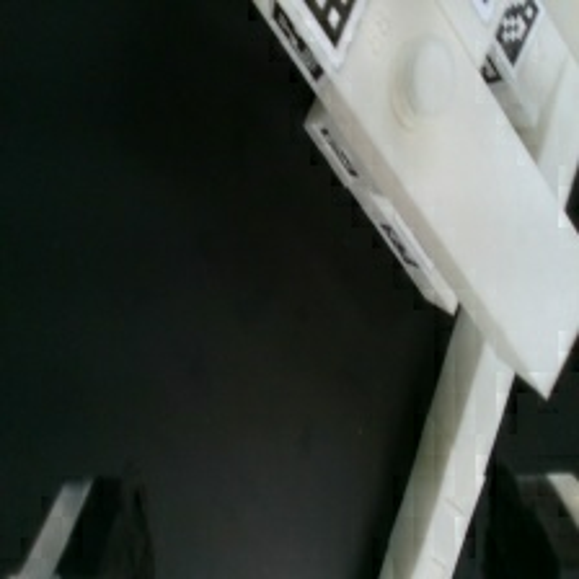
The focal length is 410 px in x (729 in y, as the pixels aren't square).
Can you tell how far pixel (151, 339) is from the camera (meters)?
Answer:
It's roughly 0.226 m from the lens.
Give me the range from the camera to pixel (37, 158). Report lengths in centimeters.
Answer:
Roughly 21.1 cm from the viewpoint.
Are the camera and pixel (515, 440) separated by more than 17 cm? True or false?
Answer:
True.
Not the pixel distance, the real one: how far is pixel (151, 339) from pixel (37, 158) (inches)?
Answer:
About 3.0 in.
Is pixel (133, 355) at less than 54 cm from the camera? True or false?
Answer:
True.
